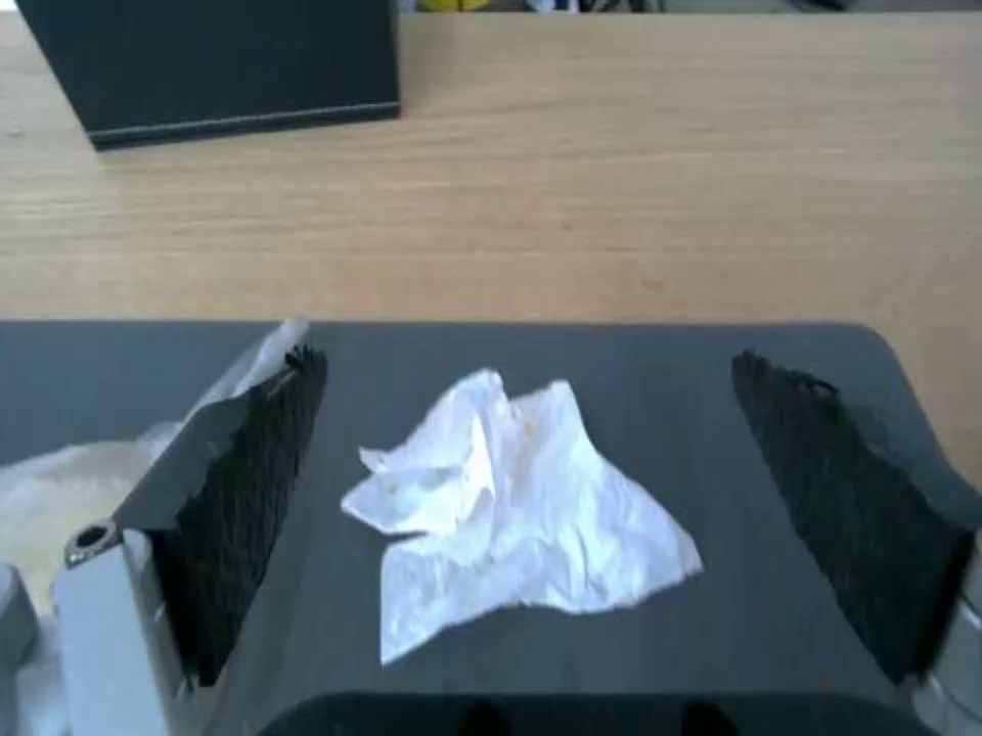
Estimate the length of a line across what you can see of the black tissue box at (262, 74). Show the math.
Real size ≈ 19.9 cm
Edge pixels: (54, 74), (398, 74)
Apparent size = 398 − 54 = 344 px
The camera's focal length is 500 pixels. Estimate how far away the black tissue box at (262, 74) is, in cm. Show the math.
Distance from the camera = focal length × real size ÷ apparent size = 500 × 19.9 ÷ 344 = 28.9 cm
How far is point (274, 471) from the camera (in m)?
0.096
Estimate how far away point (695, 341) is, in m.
0.246
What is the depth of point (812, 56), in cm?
39.7
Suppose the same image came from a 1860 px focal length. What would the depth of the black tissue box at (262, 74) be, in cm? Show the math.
Distance from the camera = focal length × real size ÷ apparent size = 1860 × 19.9 ÷ 344 = 107.6 cm
